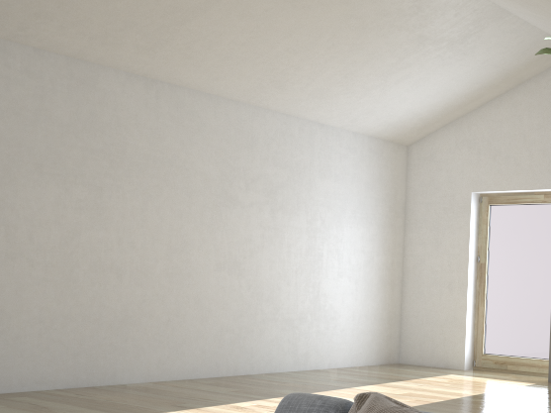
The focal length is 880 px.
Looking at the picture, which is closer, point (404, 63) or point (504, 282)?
point (404, 63)

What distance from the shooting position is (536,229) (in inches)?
393

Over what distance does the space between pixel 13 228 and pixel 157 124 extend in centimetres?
171

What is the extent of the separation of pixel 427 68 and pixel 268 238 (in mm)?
2449

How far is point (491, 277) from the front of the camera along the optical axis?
34.0 ft

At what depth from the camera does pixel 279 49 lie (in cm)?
833

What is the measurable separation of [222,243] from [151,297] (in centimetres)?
99

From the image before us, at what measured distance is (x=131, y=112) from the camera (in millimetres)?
8223

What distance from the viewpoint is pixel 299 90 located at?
9.18m

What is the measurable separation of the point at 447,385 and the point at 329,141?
10.4 ft

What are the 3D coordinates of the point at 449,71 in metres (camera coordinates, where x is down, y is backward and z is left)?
(-1.45, -9.45, -1.87)

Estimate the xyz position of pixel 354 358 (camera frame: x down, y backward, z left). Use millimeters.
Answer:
(1794, -10320, -927)

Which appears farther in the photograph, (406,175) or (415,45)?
(406,175)

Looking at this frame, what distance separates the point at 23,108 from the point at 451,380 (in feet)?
15.9

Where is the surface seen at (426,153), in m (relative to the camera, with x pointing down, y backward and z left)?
(-0.68, -10.97, -1.89)

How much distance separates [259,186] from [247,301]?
47.1 inches

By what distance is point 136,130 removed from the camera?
825cm

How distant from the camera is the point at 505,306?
401 inches

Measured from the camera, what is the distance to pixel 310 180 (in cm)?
986

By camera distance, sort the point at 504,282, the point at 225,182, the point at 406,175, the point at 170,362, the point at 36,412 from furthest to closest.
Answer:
the point at 406,175 > the point at 504,282 > the point at 225,182 > the point at 170,362 > the point at 36,412

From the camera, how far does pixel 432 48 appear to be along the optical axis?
8876 millimetres

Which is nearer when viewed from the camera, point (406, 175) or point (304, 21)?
point (304, 21)

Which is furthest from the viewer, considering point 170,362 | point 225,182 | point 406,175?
point 406,175
